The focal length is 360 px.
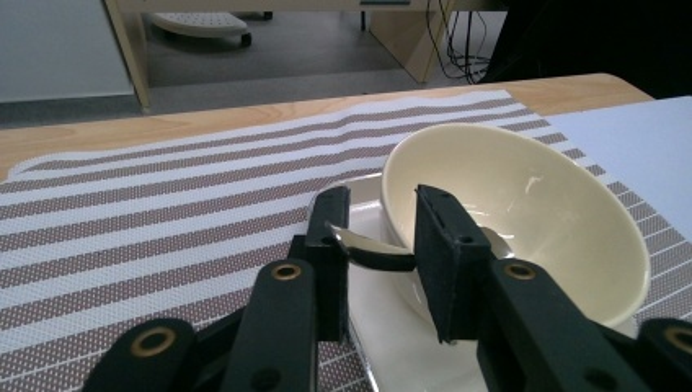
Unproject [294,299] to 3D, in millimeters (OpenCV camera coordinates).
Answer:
(-9, 19, 64)

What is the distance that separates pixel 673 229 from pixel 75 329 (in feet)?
1.283

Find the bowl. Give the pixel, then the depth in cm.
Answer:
(529, 203), 20.6 cm

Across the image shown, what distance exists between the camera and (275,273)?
7.1cm

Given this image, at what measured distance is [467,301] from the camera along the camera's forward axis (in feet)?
0.253

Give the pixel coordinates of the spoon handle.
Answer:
[374, 250]

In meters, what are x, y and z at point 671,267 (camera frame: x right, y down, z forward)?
(0.223, 0.049, 0.242)

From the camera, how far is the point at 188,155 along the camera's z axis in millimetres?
252

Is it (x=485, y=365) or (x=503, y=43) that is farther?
(x=503, y=43)

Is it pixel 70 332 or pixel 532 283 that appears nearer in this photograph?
pixel 532 283

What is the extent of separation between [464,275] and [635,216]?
0.919 feet

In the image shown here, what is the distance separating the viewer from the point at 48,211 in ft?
0.669

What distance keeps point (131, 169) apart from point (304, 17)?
194.4 cm

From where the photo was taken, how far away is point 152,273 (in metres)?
0.187

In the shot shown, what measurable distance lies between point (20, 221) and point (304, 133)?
18.7cm

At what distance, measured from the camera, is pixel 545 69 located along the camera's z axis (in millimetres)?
1290

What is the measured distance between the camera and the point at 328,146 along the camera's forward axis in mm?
279

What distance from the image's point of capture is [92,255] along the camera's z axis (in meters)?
0.189
